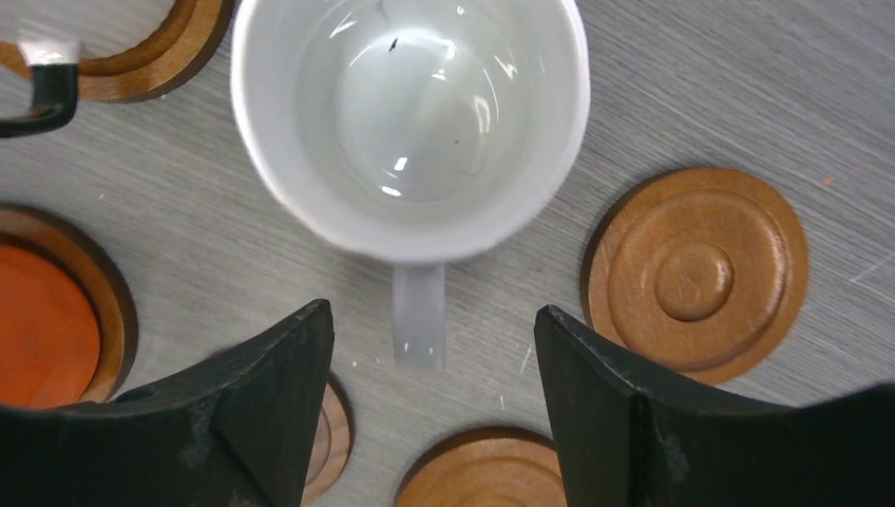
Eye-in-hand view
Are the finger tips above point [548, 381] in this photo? Yes.
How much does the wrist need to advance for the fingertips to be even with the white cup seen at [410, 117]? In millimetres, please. Still 91 millimetres.
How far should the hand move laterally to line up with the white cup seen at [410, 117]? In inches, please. 0.4 inches left, approximately.
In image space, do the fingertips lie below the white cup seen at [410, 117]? Yes.
